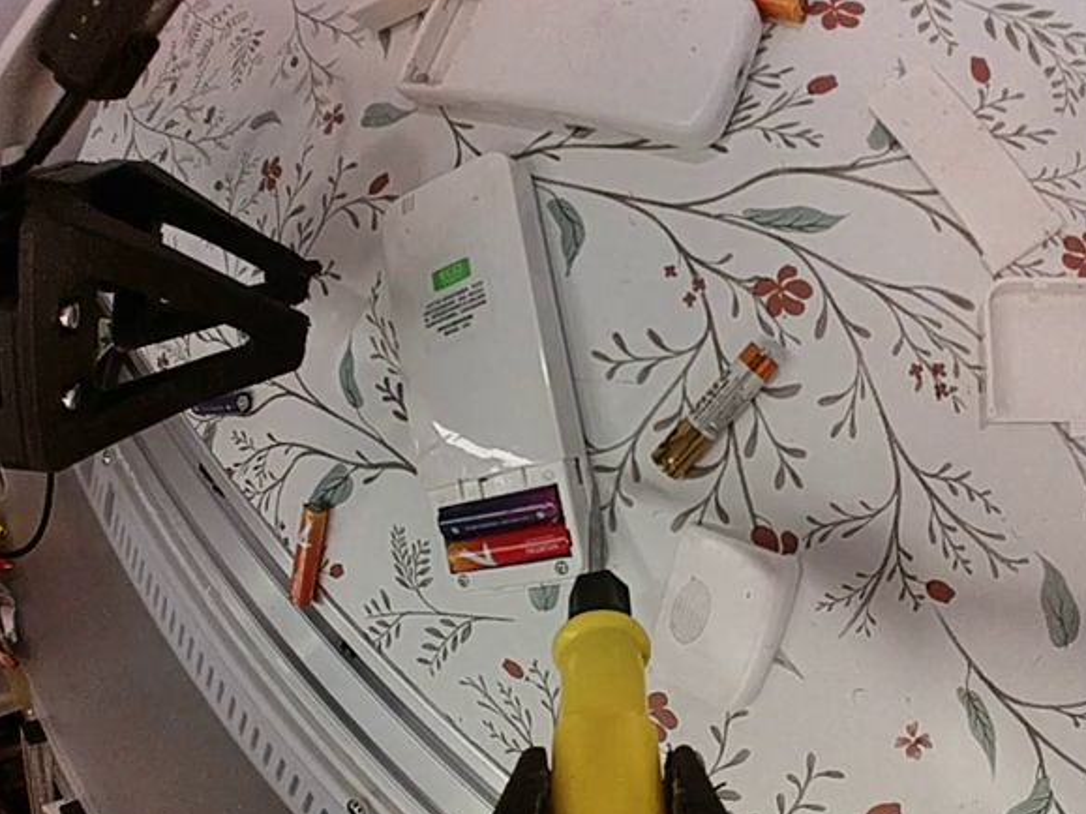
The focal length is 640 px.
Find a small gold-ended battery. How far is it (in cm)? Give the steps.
Position in the image: (754, 368)
Edge pixels: (662, 471), (774, 347)
Span in pixels = √((774 − 662)² + (471 − 347)²) = 167 px
Real span ≈ 4.5 cm
Distance = focal length × real span / span in pixels = 640 × 4.5 / 167 = 17.2 cm
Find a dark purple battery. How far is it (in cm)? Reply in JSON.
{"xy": [529, 509], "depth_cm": 18.6}
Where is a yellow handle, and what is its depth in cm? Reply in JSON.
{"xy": [608, 790], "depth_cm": 7.8}
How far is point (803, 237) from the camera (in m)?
0.167
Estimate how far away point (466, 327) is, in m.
0.192
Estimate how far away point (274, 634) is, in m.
0.259
